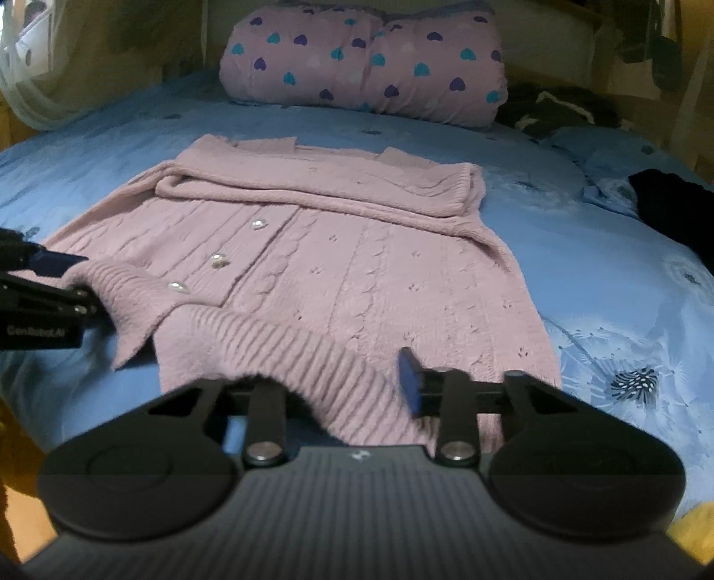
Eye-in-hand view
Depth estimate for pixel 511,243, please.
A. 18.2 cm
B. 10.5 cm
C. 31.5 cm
C

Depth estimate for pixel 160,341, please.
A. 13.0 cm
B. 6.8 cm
A

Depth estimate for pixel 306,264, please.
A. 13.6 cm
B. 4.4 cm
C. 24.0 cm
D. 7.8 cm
C

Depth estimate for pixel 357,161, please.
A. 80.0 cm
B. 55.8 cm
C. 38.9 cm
C

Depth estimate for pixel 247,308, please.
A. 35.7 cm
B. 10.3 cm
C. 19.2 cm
C

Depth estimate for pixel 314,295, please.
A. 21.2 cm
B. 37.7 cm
A

